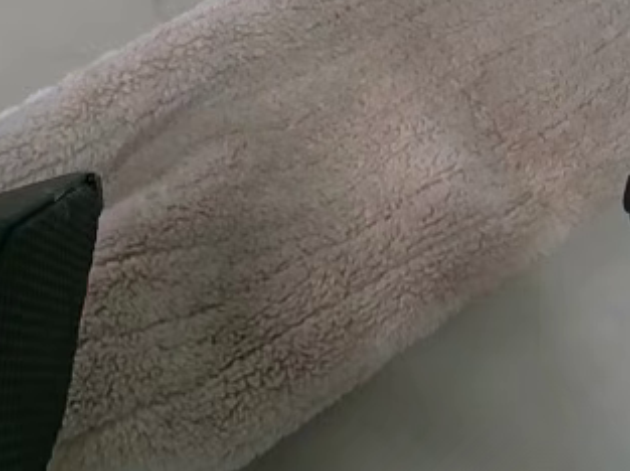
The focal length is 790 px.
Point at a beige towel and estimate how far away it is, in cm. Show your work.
Location: (375, 125)
Edge pixels: (185, 15), (369, 373)
Apparent size = √((369 - 185)² + (373 - 15)²) = 403 px
True size ≈ 7.2 cm
Depth = focal length · true size / apparent size = 790 · 7.2 / 403 = 14.1 cm
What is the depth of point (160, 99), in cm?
14.1
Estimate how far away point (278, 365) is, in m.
0.117
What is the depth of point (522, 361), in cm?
13.6
